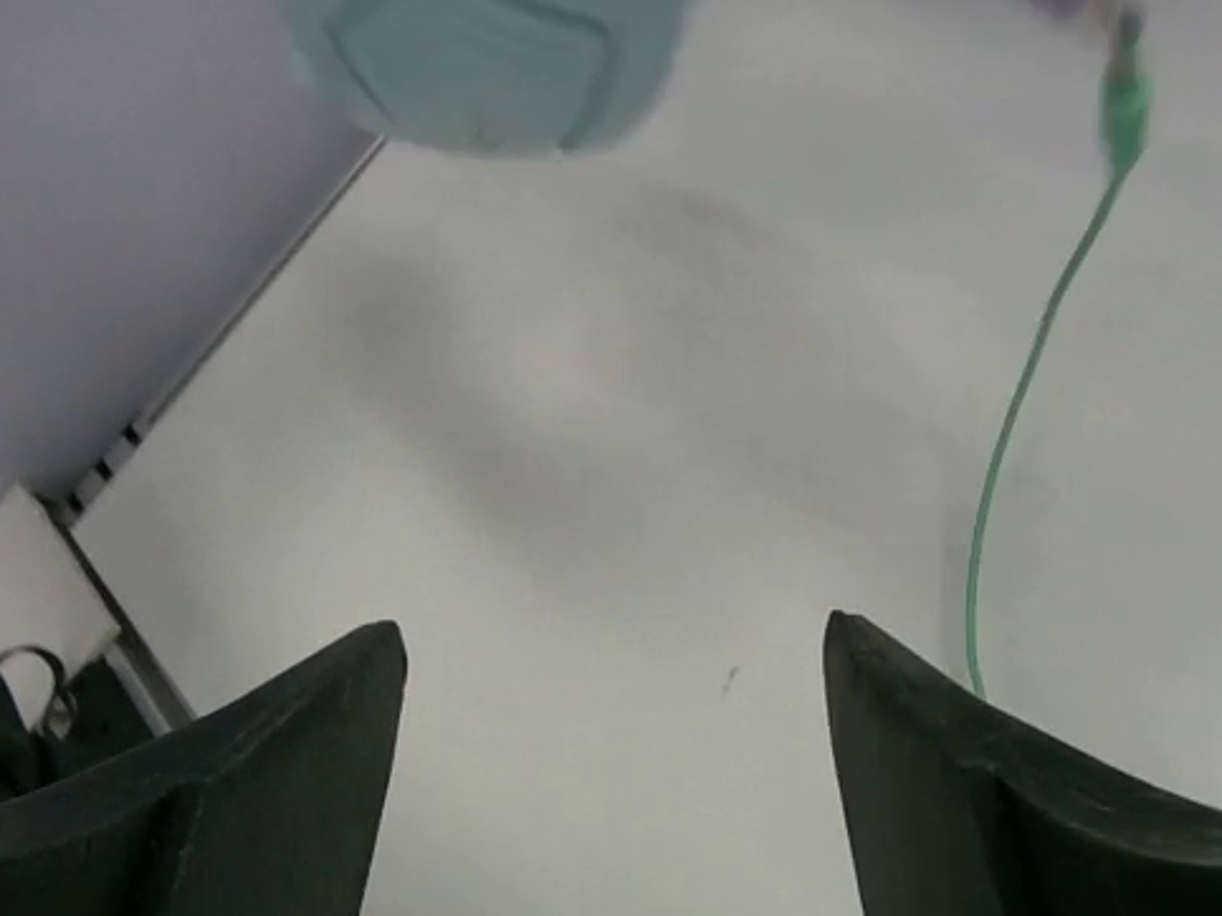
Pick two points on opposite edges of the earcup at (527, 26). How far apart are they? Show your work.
True size ≈ 8.9 cm
Endpoints: (289, 26), (681, 26)
Apparent size = 681 - 289 = 392 px
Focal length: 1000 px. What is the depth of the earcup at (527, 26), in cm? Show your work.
Distance from the camera = focal length * true size / apparent size = 1000 * 8.9 / 392 = 22.7 cm
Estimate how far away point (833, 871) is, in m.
0.344
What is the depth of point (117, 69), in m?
0.593
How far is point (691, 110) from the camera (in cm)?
53.6
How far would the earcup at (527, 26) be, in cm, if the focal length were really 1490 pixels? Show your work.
Distance from the camera = focal length * true size / apparent size = 1490 * 8.9 / 392 = 33.8 cm
